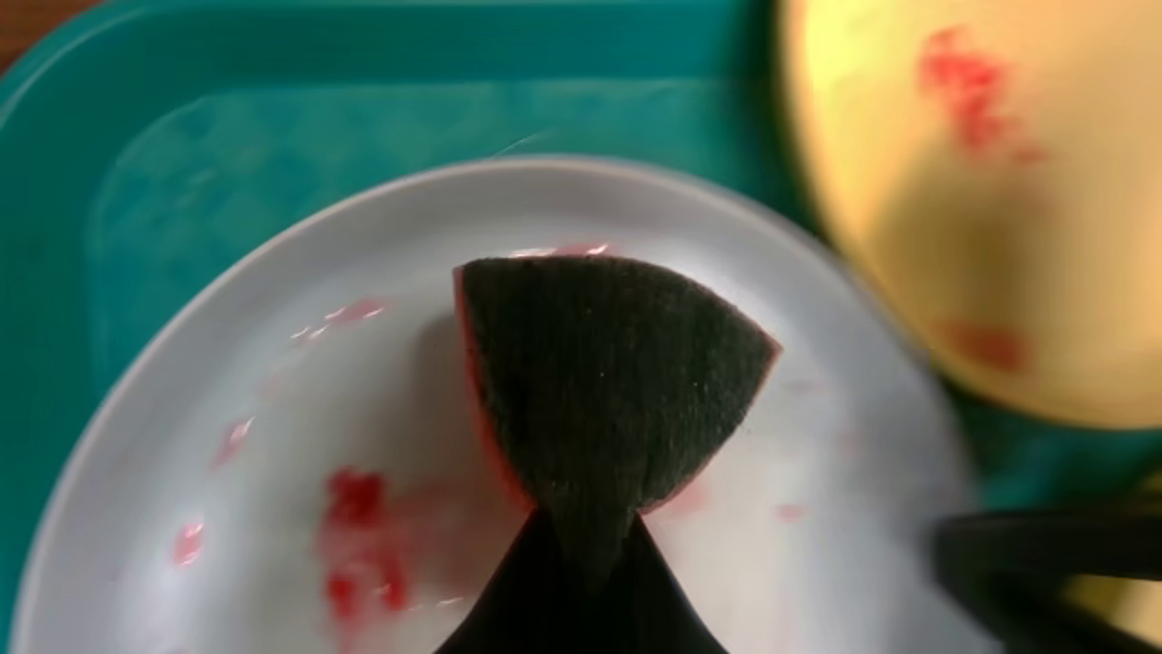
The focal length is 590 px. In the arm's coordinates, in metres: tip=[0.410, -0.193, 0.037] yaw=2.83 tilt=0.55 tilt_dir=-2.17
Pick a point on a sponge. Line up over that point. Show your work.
Sponge: pixel (607, 380)
Spot straight below the gripper: (577, 537)
Error right in the picture ~ 0.002 m
Error up in the picture ~ 0.026 m
Picture right, in the arm's axes = (cos(yaw), sin(yaw)) = (cos(2.83), sin(2.83)) = (-0.952, 0.307)
Picture up, in the arm's axes = (-sin(yaw), cos(yaw)) = (-0.307, -0.952)
Move = error right * picture right + error up * picture up = 0.002 * (-0.952, 0.307) + 0.026 * (-0.307, -0.952) = (-0.010, -0.024) m
Goal = tip + move = (0.410, -0.193) + (-0.010, -0.024) = (0.400, -0.217) m
Distance to move = sqrt((-0.010)**2 + (-0.024)**2) = 0.026 m
Lined up before moving (within 0.02 m)? 0.026 >= 0.02, so no
